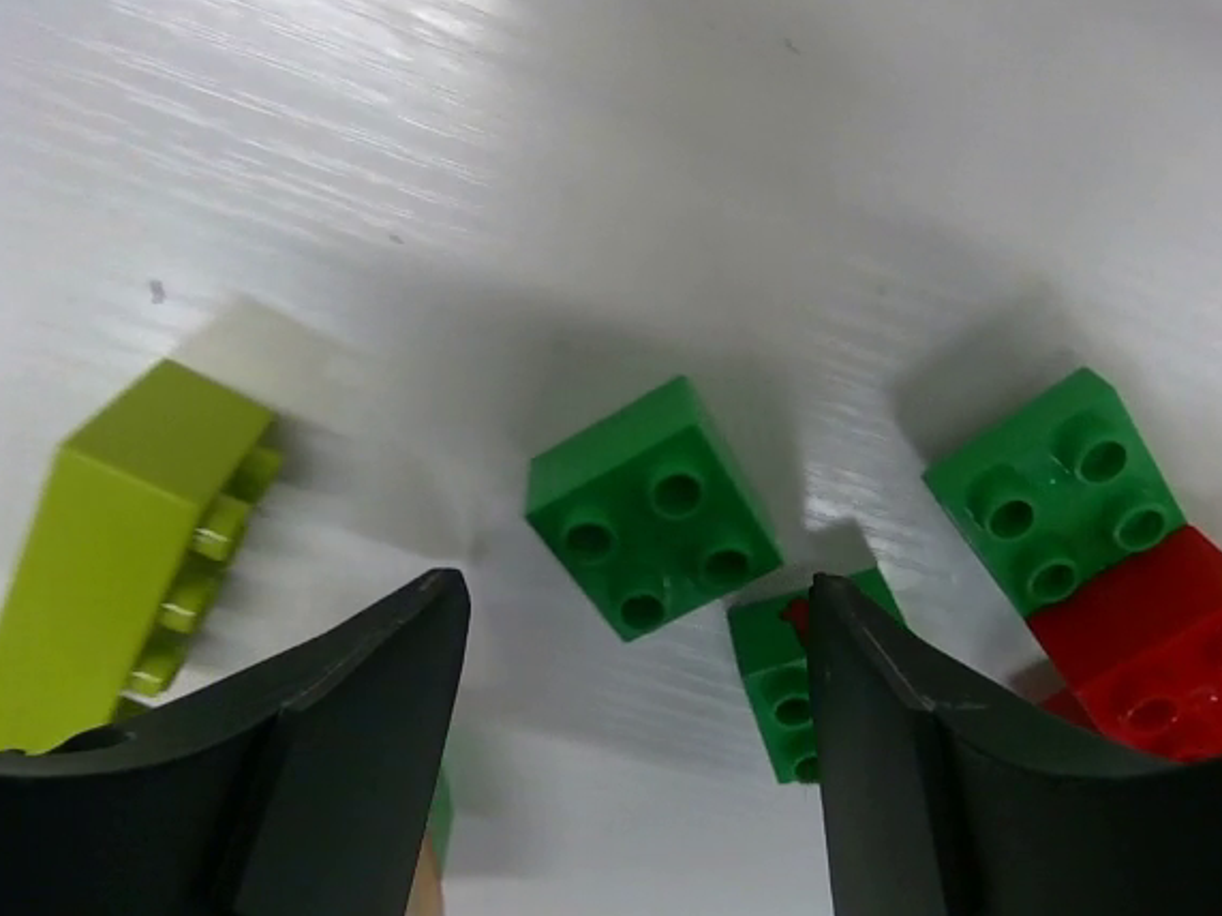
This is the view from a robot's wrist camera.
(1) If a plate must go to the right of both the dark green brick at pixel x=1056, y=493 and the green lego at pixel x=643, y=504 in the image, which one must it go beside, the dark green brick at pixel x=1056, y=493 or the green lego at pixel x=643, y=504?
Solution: the dark green brick
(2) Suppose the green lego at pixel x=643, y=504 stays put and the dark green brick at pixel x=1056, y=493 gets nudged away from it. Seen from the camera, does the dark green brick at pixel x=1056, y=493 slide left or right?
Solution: right
